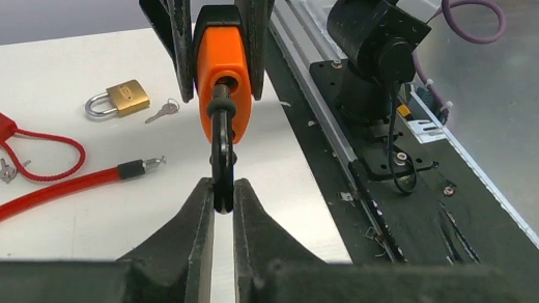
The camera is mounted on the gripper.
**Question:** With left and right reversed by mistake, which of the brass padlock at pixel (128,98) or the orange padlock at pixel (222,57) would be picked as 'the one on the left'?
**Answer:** the orange padlock

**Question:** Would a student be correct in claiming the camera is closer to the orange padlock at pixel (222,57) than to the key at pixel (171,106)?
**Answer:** yes

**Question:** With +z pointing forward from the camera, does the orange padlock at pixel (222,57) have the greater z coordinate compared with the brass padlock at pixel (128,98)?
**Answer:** no

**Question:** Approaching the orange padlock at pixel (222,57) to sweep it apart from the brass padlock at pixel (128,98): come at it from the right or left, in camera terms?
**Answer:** left

